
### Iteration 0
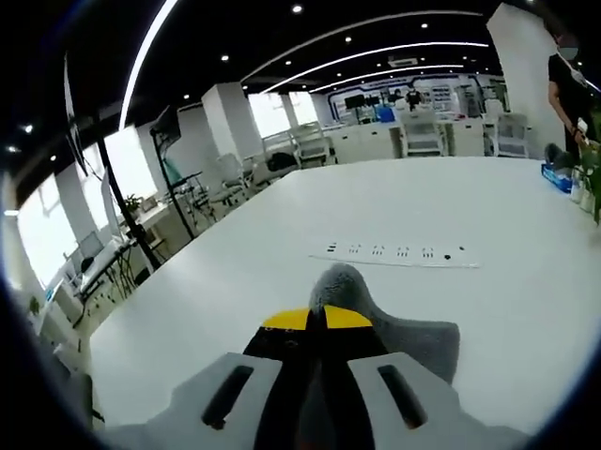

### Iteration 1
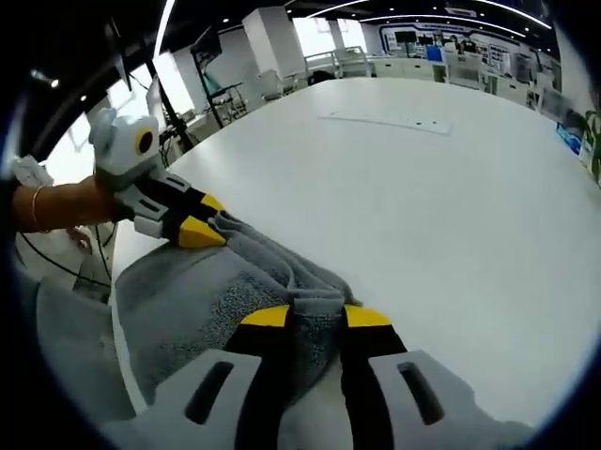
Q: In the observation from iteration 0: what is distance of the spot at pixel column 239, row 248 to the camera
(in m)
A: 0.45 metres.
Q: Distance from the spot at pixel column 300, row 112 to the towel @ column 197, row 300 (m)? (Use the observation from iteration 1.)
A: 0.51 metres.
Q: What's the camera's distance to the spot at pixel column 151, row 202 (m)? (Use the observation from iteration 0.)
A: 2.18 metres.
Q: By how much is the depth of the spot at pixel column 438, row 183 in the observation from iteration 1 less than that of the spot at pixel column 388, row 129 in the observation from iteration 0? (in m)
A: 1.95 metres.
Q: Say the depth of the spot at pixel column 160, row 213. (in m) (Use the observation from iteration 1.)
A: 0.15 metres.
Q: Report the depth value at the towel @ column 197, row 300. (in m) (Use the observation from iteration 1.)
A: 0.13 metres.
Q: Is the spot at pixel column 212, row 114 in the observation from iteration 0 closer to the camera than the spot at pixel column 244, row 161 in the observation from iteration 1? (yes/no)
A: No.
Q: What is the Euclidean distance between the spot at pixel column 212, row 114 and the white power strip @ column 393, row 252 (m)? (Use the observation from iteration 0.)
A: 4.83 metres.
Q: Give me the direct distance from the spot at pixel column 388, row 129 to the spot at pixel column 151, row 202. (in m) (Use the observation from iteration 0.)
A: 3.34 metres.
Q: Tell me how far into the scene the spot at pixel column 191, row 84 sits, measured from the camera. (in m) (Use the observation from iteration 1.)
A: 3.19 metres.
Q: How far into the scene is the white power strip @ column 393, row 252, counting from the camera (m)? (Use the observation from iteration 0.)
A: 0.30 metres.
